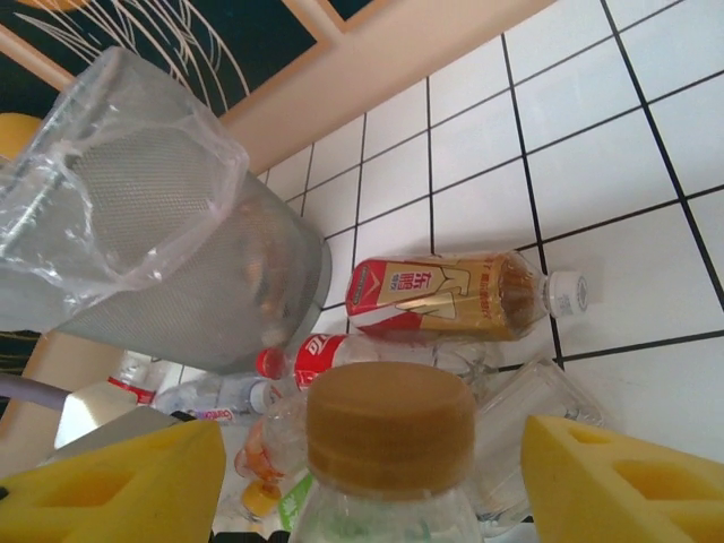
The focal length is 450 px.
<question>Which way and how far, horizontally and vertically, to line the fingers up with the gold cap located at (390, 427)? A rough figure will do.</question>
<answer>Before approaching the gold cap located at (390, 427), the arm must first move 0 centimetres to the right and 1 centimetre up.</answer>
